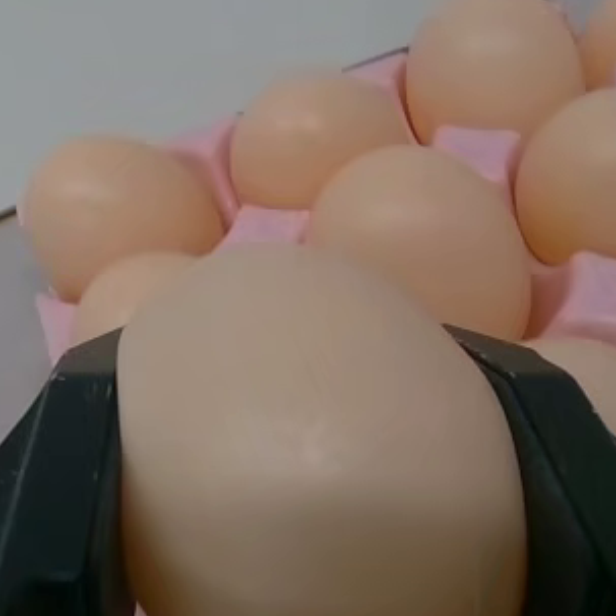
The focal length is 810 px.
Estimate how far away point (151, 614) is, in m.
0.07
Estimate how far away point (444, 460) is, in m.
0.07
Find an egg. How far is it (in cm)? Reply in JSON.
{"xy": [322, 490], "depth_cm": 6.5}
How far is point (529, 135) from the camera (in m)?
0.16
